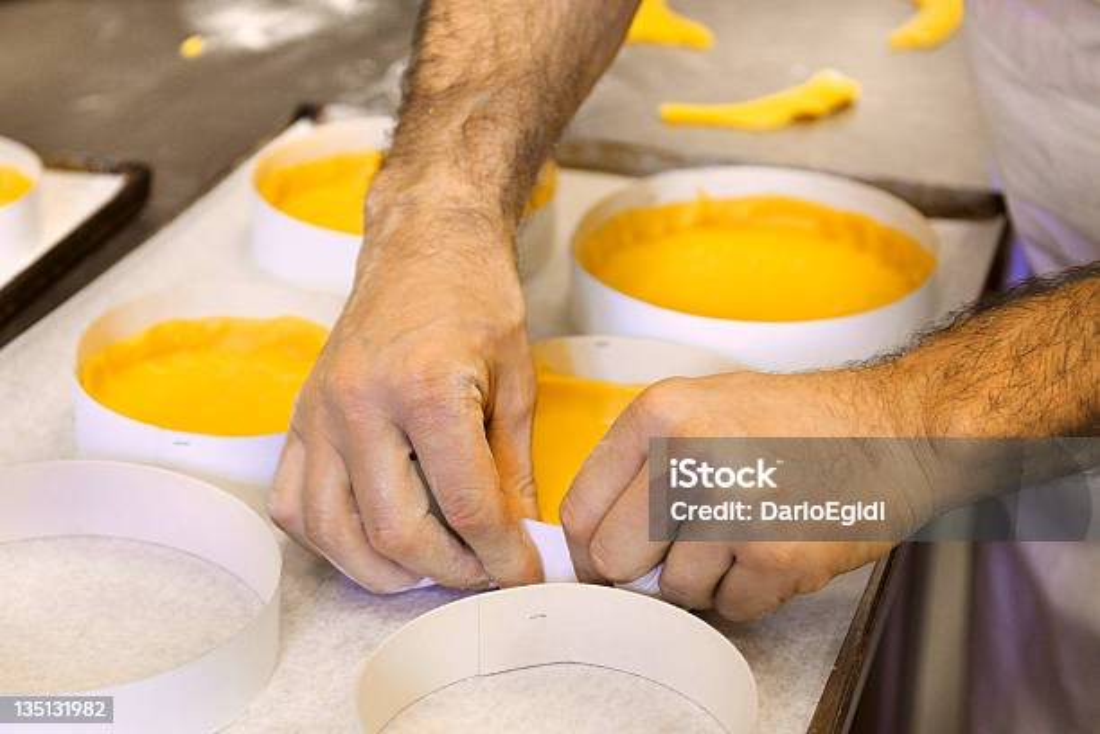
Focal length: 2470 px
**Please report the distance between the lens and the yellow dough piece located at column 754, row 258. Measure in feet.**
~4.1 ft.

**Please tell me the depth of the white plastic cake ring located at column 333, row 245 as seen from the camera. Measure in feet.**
~4.0 ft.

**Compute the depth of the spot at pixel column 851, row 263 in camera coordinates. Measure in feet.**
~4.1 ft.

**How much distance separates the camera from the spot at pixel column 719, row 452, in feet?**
~3.1 ft.

